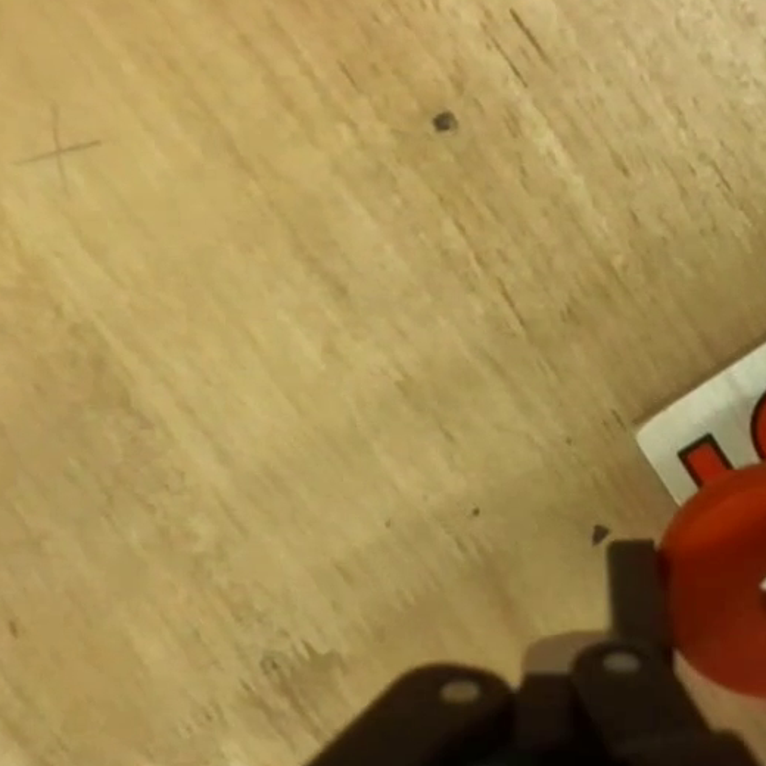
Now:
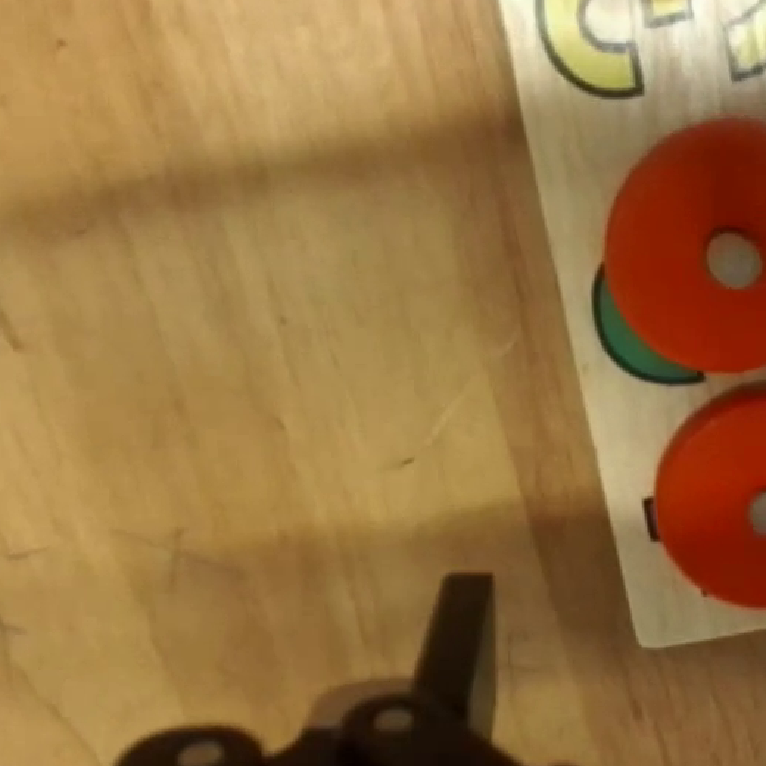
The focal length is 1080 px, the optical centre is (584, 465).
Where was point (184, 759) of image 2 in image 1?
on the gripper
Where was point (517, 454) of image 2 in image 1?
out of view
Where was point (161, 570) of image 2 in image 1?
out of view
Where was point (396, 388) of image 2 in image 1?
out of view
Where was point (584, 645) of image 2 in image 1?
out of view
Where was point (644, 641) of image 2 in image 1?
out of view
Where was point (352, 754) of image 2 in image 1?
on the gripper
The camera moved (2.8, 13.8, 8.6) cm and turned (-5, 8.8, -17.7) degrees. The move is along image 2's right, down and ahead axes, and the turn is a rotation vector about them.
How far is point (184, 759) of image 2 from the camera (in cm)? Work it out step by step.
Match in image 1: it moves with the camera, so can't triangulate
Depth by eye ≈ 10.5 cm
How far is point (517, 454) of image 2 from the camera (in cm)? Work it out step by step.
Match in image 1: out of view, so can't triangulate
Depth by eye ≈ 19.3 cm
